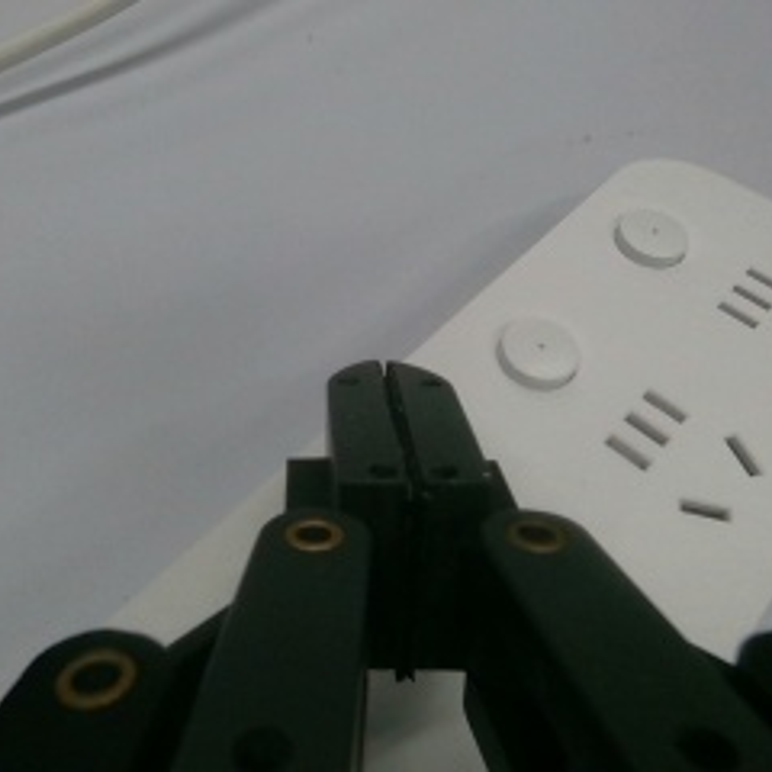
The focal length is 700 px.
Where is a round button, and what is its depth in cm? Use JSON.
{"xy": [542, 349], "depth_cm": 12.5}
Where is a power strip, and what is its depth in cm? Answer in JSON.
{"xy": [741, 387], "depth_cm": 12.4}
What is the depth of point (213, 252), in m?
0.181
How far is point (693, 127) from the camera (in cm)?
21.6
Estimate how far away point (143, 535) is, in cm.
13.7
